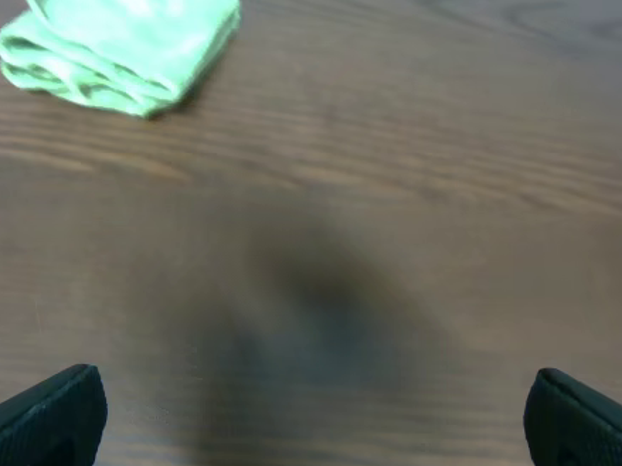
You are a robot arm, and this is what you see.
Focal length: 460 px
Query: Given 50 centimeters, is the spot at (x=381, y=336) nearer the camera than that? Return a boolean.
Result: True
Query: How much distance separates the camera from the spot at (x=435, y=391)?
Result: 26.2 centimeters.
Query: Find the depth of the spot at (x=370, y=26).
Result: 42.6 centimeters.
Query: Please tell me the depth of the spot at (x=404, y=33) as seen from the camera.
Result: 42.9 centimeters.
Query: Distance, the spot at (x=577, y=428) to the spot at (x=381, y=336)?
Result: 19.8 centimeters.
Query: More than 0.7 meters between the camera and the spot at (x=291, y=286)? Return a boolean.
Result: False
